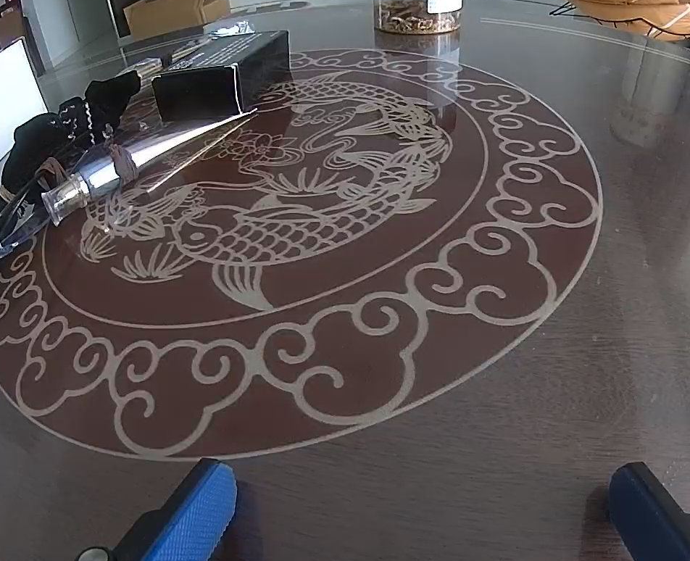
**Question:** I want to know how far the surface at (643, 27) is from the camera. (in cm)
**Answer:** The depth is 121.2 centimeters.

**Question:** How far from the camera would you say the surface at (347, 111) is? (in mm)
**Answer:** 254 millimeters from the camera.

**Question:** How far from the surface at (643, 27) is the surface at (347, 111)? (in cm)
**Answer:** ~169.2 centimeters

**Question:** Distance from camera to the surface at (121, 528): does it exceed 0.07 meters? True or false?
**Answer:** True

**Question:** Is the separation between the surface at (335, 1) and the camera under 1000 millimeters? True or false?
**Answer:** False

